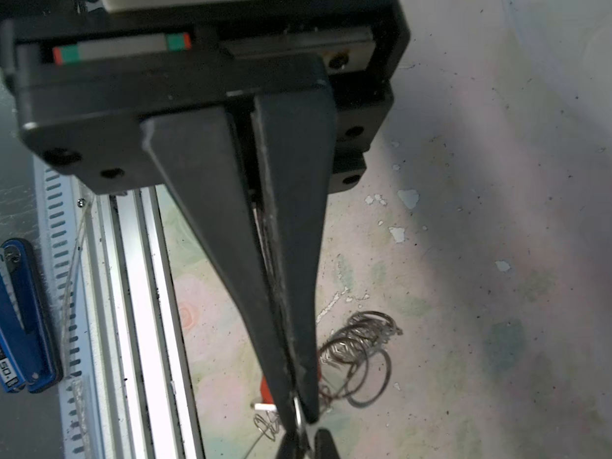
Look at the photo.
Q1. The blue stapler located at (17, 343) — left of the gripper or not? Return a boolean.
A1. True

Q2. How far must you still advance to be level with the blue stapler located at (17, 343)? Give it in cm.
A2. 18.2

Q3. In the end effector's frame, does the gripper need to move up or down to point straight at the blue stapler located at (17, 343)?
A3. down

